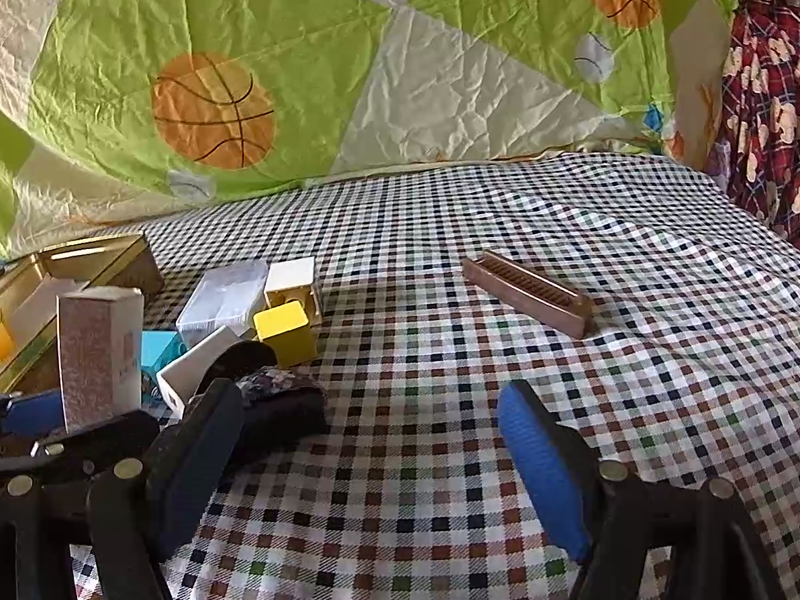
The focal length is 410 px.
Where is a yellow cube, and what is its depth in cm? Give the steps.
Pixel: (283, 326)
Edges: (276, 307), (295, 365)
Apparent size = sqrt((295 - 276)^2 + (365 - 307)^2) = 61 px
Physical size: about 3.6 cm
Distance from the camera = focal length * physical size / apparent size = 410 * 3.6 / 61 = 24.2 cm
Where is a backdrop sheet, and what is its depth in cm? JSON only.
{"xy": [153, 14], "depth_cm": 37.4}
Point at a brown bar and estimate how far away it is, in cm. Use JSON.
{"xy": [537, 295], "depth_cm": 23.0}
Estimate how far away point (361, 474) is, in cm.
16.2
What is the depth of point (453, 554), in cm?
12.3
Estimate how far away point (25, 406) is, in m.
0.129
